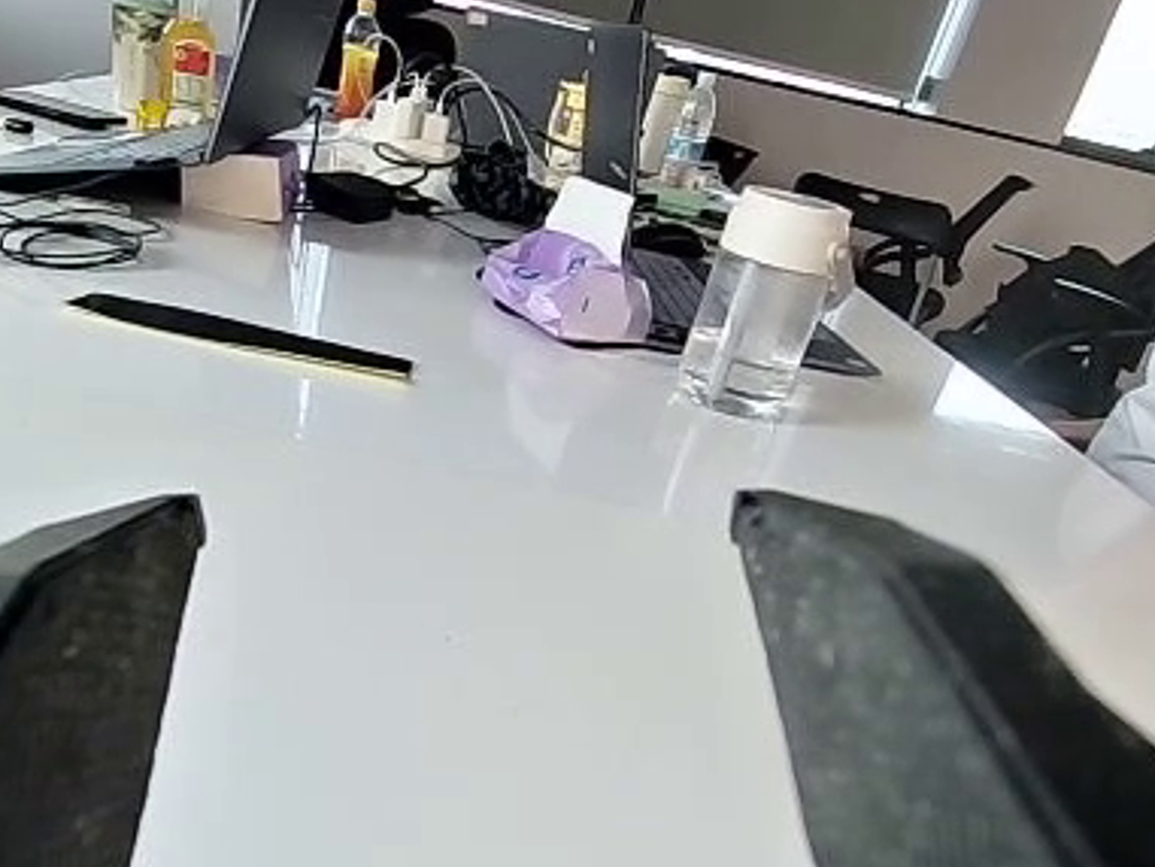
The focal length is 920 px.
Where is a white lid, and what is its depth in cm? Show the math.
Position in the image: (783, 228)
Edge pixels: (731, 215), (845, 246)
Span in pixels = sqrt((845 - 731)^2 + (246 - 215)^2) = 118 px
Real span ≈ 7.8 cm
Depth = focal length * real span / span in pixels = 920 * 7.8 / 118 = 60.8 cm
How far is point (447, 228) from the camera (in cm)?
100.9
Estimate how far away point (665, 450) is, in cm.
57.7
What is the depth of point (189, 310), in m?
0.609
